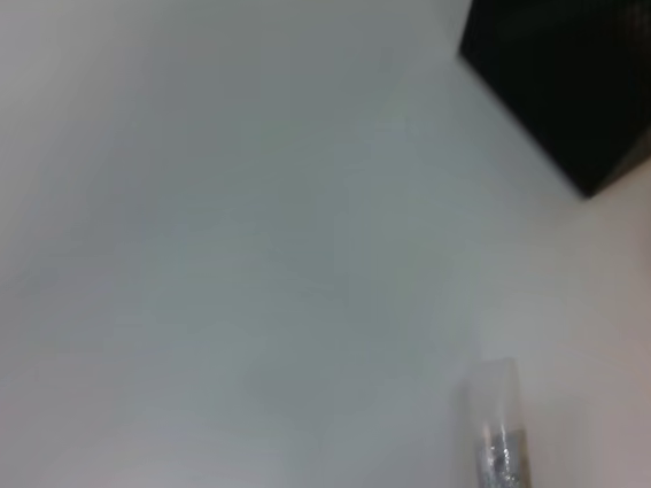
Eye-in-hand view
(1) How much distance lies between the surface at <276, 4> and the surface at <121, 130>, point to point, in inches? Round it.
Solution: About 3 inches.
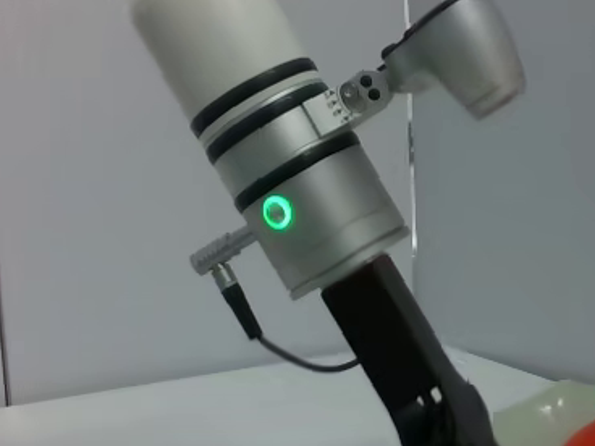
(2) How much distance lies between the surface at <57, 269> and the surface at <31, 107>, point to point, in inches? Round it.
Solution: About 5 inches.
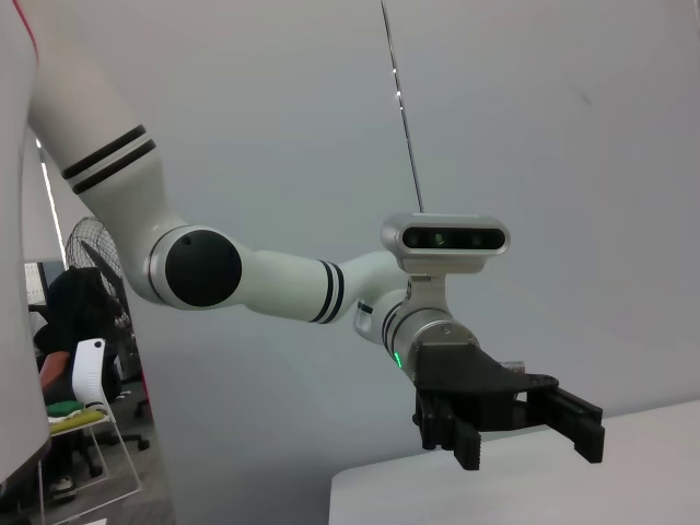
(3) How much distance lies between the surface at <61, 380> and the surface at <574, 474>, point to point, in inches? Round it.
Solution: About 128 inches.
